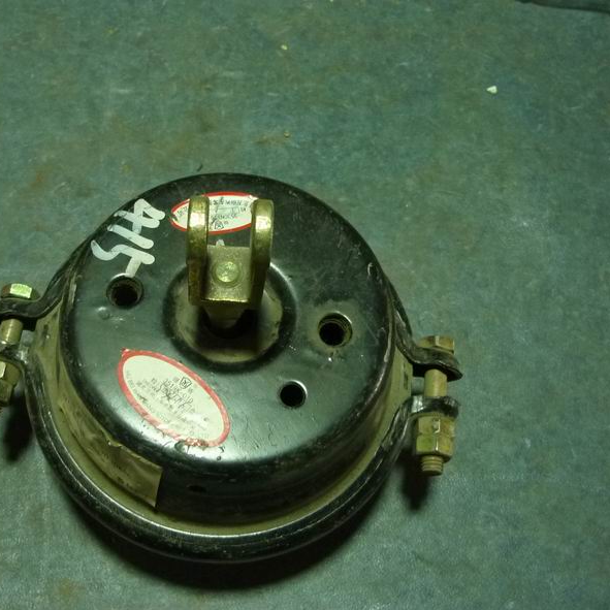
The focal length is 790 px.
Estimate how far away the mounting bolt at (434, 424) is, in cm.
36.8
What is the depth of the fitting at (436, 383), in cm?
36.8
